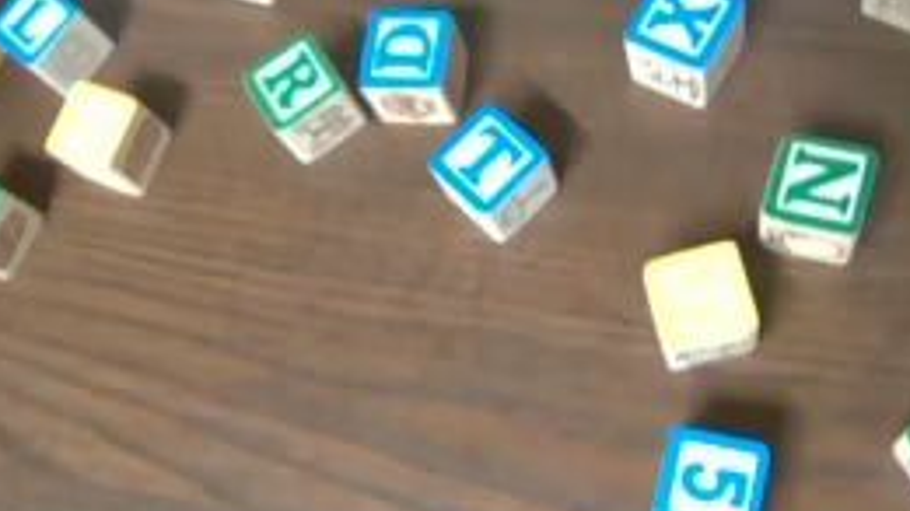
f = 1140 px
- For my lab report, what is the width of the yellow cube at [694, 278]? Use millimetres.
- 30 millimetres
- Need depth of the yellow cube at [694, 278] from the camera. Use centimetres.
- 35.5 centimetres
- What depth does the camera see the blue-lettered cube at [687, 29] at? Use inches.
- 14.8 inches
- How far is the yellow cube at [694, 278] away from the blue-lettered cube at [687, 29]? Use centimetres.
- 8.6 centimetres
